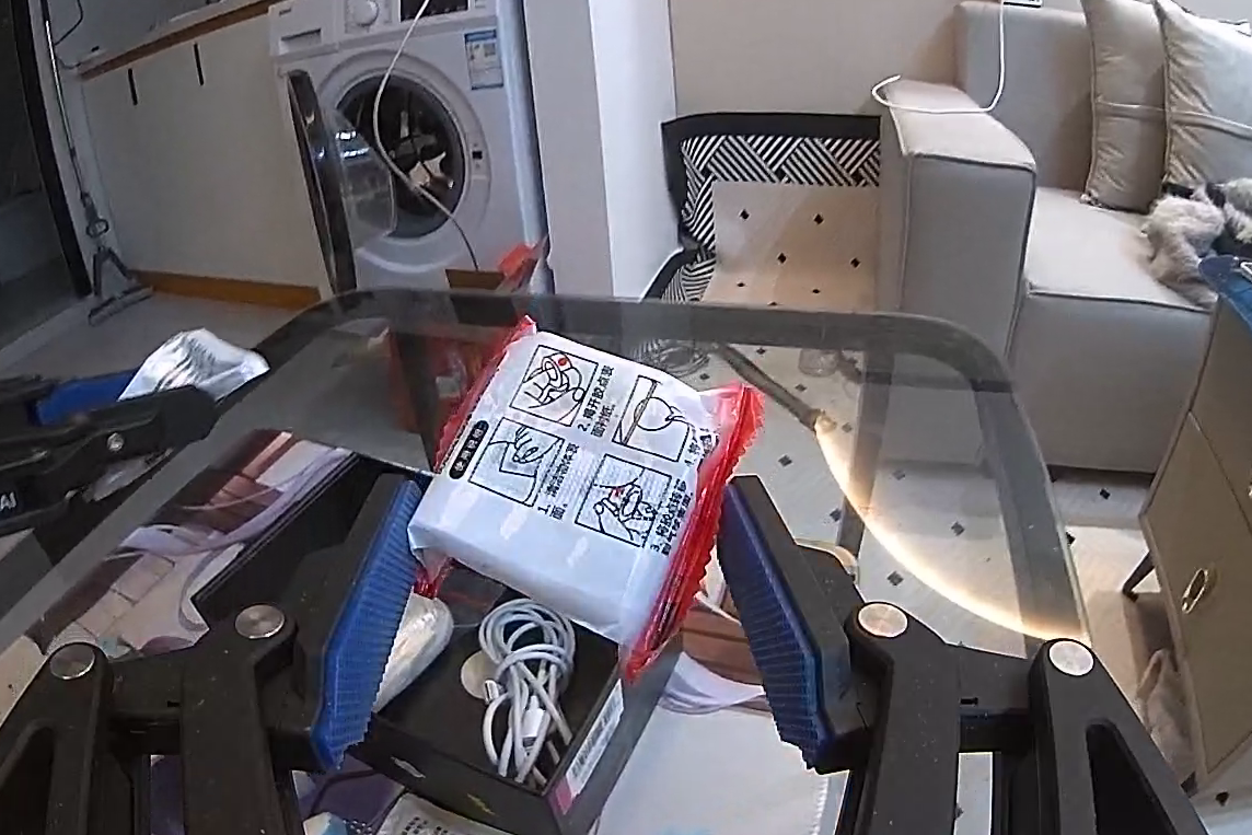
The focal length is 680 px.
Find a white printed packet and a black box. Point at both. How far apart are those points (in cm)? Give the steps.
White printed packet: at (582, 475), depth ≈ 11.3 cm
Black box: at (425, 742), depth ≈ 18.3 cm
Offset in the image plane ≈ 11.8 cm
Depth offset = 18.3 - 11.3 = 7.0 cm
Straight-line distance = √(offset in the image plane² + depth offset²) = √(11.8² + 7.0²) = 13.7 cm
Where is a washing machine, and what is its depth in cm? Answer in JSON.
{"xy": [455, 129], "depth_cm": 124.5}
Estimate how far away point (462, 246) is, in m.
1.33
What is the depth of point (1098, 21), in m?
0.92
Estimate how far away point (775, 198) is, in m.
1.61
